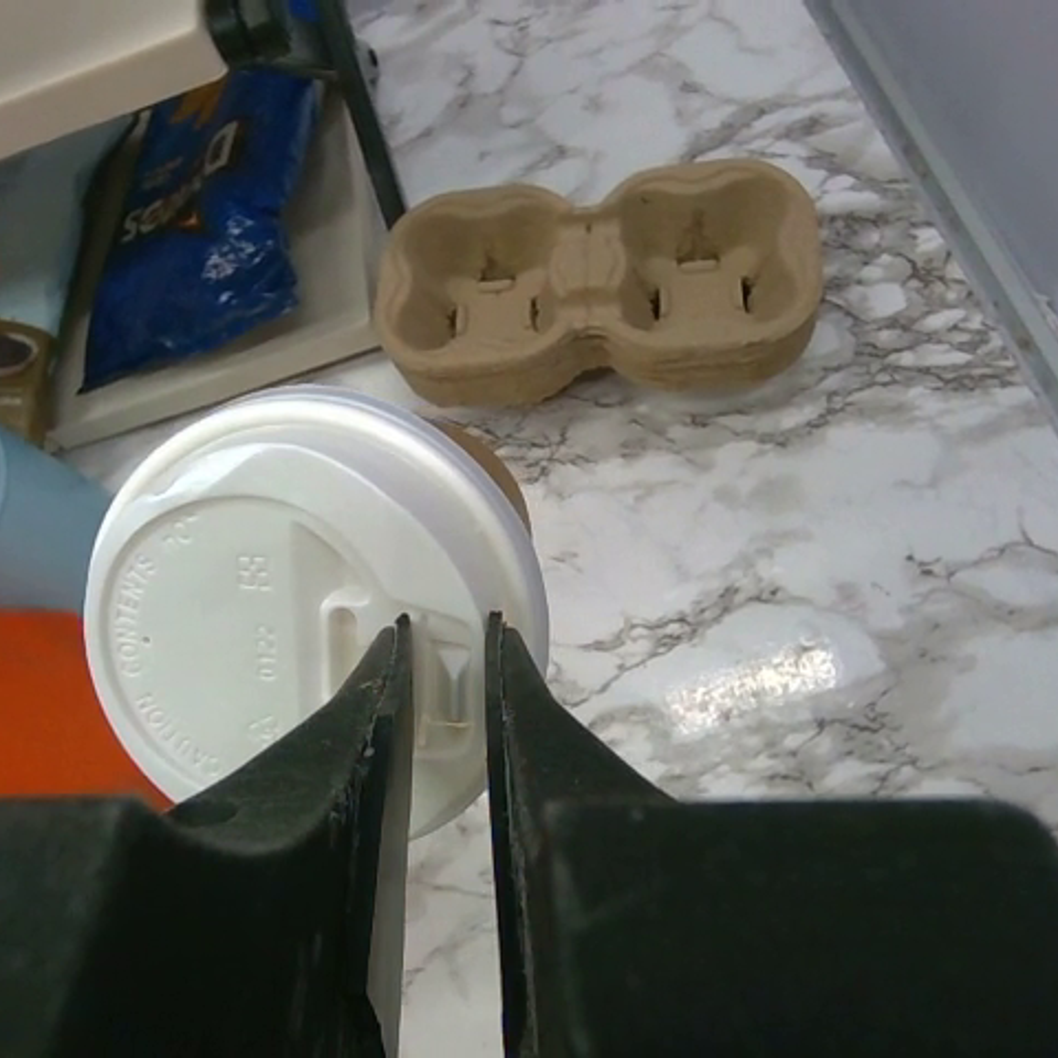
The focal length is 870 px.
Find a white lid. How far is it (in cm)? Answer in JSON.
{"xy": [309, 516], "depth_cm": 14.3}
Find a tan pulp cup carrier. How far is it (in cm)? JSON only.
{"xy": [682, 285], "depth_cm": 45.2}
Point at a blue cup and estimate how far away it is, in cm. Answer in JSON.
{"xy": [14, 541], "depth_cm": 40.0}
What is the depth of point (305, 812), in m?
0.074
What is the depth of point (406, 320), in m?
0.444
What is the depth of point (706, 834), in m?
0.033
